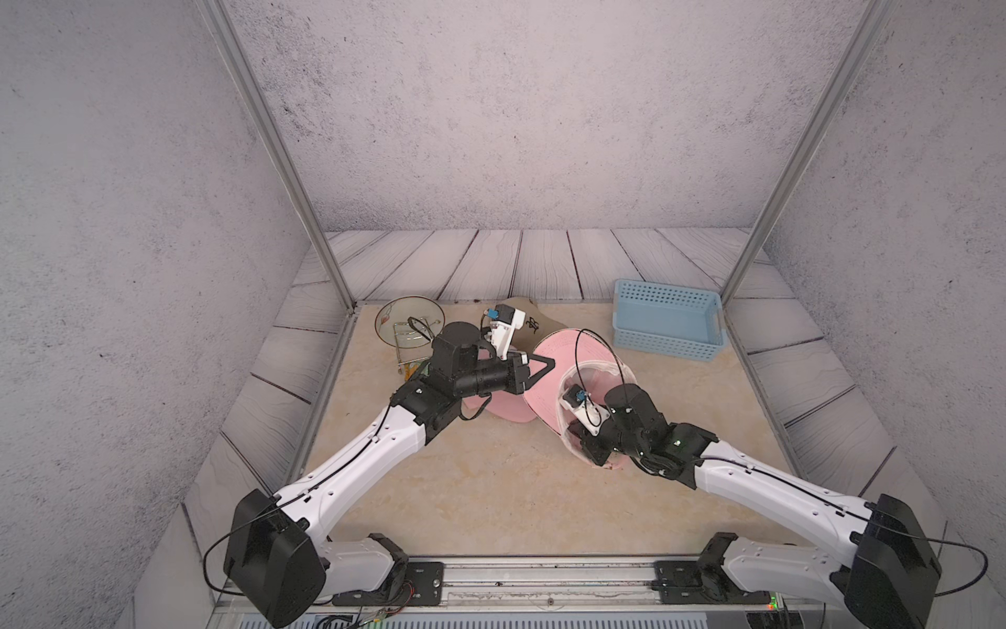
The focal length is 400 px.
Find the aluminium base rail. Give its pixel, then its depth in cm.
(422, 592), 73.2 cm
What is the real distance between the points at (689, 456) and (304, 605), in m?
0.506
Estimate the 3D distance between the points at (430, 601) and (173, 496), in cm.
46.2
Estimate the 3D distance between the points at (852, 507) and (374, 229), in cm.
109.5
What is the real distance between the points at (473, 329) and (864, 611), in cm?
56.0
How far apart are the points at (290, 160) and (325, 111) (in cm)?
15.4
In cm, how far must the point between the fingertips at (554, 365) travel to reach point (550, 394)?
5.2
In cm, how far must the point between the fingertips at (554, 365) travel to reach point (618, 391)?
12.2
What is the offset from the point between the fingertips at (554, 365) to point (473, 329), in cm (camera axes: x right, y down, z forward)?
-13.2, -6.4, -11.3
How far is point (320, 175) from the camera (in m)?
0.955
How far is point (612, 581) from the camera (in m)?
0.758
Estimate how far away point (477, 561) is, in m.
0.776
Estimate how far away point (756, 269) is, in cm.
111.6
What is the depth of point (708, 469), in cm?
53.1
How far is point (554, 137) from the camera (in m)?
0.900
